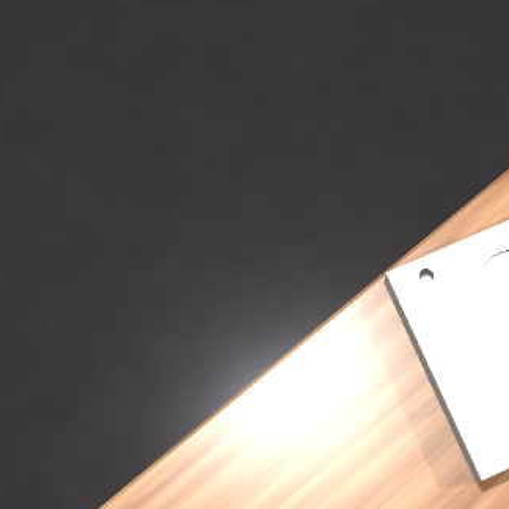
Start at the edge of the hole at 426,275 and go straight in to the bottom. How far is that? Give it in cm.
Approximately 1.0 cm
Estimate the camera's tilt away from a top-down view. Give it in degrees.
Approximately 15°
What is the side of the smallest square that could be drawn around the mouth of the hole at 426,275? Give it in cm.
Approximately 0.7 cm
